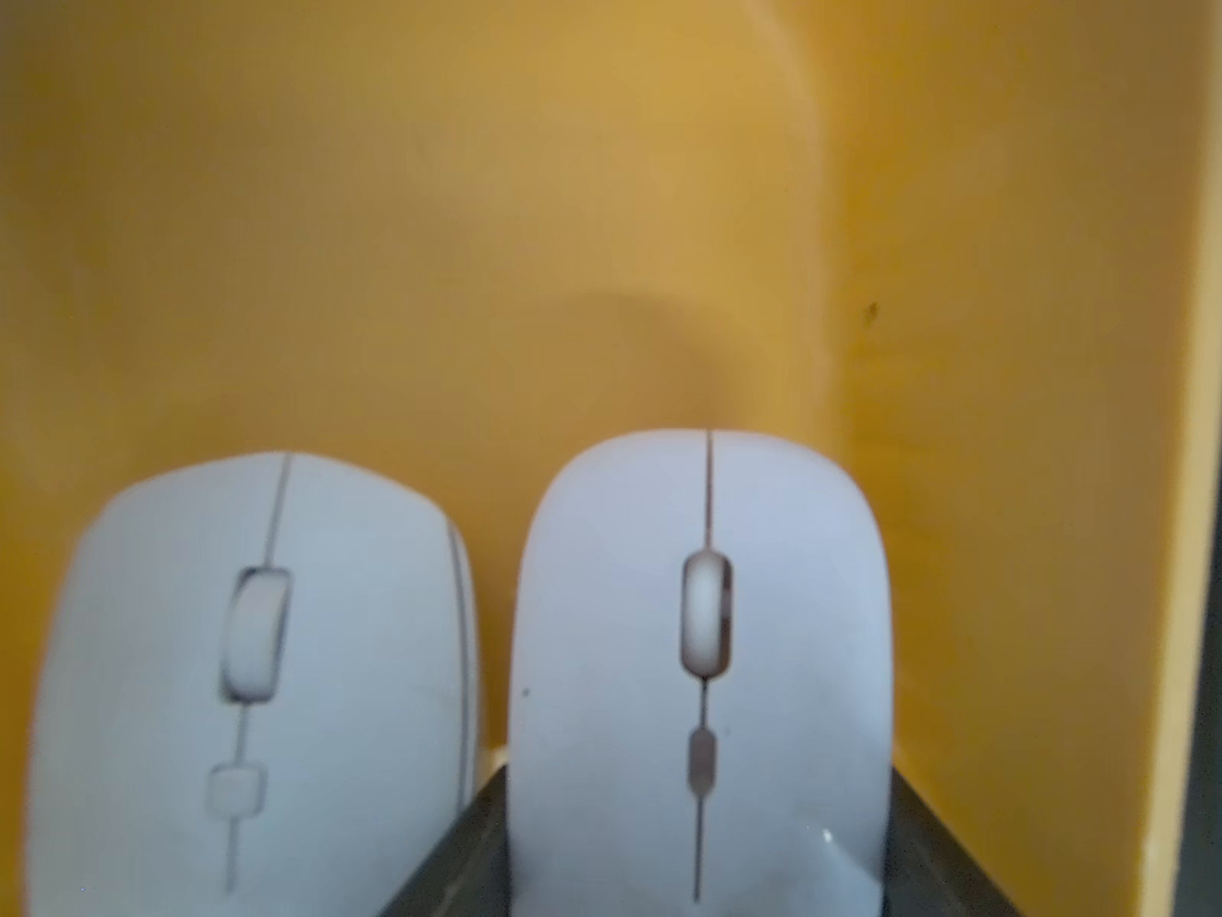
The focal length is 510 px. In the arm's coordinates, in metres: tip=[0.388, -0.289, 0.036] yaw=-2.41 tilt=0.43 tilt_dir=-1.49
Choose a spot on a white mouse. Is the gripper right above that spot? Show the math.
White mouse: at (703, 673)
Going straight down, the gripper lands at: (676, 771)
Offset right in the image ≈ -0.002 m
Offset up in the image ≈ 0.028 m
Image right, in the arm's axes = (cos(yaw), sin(yaw)) = (cos(-2.41), sin(-2.41)) = (-0.744, -0.668)
Image up, in the arm's axes = (-sin(yaw), cos(yaw)) = (0.668, -0.744)
Move = offset right × image right + offset up × image up = -0.002 × (-0.744, -0.668) + 0.028 × (0.668, -0.744) = (0.020, -0.019) m
Target = tip + move = (0.388, -0.289) + (0.020, -0.019) = (0.408, -0.308) m
Length of the move = √(0.020² + (-0.019)²) = 0.028 m
Lined up (within 0.02 m)? 0.028 ≥ 0.02, so no
